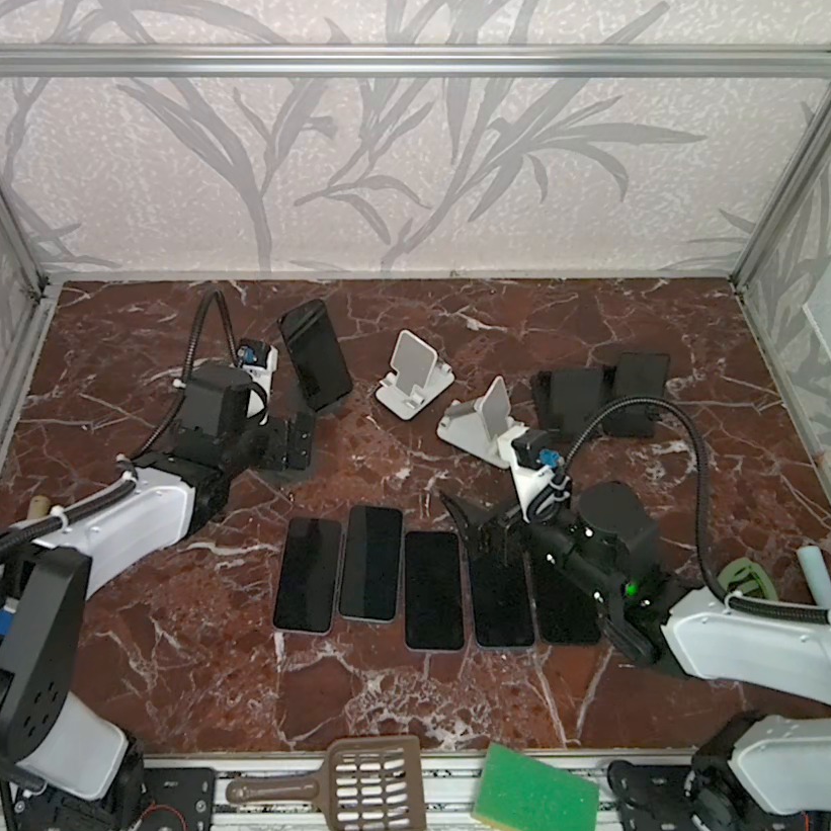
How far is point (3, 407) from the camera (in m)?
1.127
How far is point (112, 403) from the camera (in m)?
1.094
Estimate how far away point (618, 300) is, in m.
1.229
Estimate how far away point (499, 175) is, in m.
1.152
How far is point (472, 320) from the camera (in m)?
1.194
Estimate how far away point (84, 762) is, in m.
0.602
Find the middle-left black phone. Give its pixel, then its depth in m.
(308, 545), 0.945 m
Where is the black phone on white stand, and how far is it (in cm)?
(374, 529), 96.4 cm
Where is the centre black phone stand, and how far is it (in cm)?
(567, 400), 100.5 cm
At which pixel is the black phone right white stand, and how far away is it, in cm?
(564, 599), 74.0 cm
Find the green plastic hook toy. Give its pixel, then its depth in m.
(742, 578), 0.912 m
